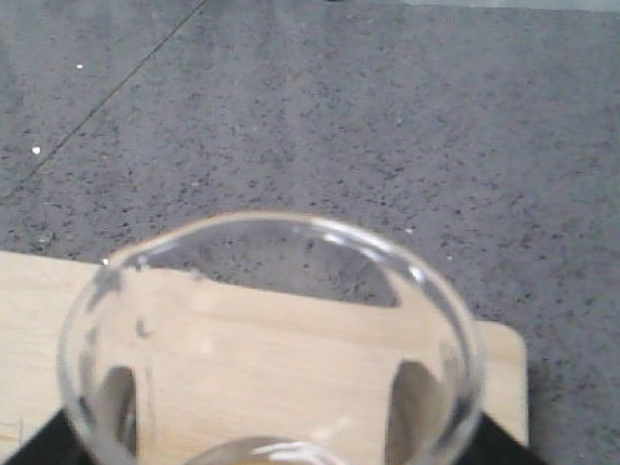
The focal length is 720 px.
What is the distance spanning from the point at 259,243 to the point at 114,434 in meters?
0.033

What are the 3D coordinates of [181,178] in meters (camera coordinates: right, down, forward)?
(-0.058, -0.025, 0.325)

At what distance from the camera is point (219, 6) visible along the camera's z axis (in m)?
0.504

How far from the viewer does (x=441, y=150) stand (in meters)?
0.340

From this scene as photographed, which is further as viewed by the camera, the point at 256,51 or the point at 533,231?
the point at 256,51

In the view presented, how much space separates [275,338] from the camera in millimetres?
111

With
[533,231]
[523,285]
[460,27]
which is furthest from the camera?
[460,27]

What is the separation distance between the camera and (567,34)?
44.5 centimetres

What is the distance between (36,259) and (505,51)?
298 mm

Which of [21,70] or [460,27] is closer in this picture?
[21,70]

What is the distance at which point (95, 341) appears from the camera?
0.297 ft

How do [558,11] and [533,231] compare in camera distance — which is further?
[558,11]

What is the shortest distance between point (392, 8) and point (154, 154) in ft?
0.745

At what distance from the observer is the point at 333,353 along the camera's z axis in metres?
0.109

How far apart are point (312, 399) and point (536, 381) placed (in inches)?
5.18

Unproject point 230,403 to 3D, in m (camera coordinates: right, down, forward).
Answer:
(-0.014, 0.029, 0.125)

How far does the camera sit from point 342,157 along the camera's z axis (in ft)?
1.105

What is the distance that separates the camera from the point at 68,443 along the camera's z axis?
0.289 ft

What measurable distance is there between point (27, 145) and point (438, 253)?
0.684 ft

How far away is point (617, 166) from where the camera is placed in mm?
326

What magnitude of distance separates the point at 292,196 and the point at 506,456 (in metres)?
0.230

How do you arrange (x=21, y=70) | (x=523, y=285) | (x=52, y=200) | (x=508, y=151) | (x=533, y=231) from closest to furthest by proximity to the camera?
(x=523, y=285)
(x=533, y=231)
(x=52, y=200)
(x=508, y=151)
(x=21, y=70)

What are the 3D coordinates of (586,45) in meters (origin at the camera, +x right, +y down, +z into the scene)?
(0.160, -0.109, 0.432)
